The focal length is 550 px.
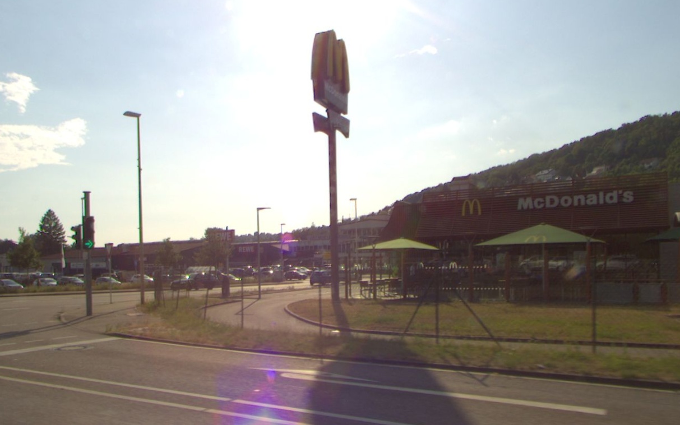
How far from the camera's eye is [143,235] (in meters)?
22.8

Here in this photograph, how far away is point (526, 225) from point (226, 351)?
2520cm

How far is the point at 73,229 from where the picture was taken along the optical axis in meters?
17.9

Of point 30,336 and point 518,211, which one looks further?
point 518,211

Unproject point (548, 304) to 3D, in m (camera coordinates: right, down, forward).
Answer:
(8.28, 3.58, 23.04)

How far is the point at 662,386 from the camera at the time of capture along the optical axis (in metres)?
7.37

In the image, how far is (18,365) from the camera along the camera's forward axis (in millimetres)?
8299

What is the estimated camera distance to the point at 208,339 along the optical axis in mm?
11124

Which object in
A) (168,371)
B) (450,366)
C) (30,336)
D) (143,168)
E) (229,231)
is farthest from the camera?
(229,231)

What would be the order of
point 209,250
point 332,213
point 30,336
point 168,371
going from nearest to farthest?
1. point 168,371
2. point 30,336
3. point 332,213
4. point 209,250

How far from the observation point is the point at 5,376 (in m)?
7.41

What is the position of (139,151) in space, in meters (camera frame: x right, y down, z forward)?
(-8.50, -2.49, 22.85)

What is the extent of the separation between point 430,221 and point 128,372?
28618mm

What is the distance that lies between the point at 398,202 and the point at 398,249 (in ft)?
31.7

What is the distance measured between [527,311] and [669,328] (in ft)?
16.5

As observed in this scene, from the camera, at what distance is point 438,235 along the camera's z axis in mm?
33843

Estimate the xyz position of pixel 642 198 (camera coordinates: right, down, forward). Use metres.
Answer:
(15.56, -0.57, 30.96)

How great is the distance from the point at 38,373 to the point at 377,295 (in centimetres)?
2006

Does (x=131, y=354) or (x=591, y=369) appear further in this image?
(x=131, y=354)

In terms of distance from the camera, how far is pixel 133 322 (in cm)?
1517

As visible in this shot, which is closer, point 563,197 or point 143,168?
point 143,168

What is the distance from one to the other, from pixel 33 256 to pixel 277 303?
89.5 ft

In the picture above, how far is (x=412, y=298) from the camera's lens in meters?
25.7
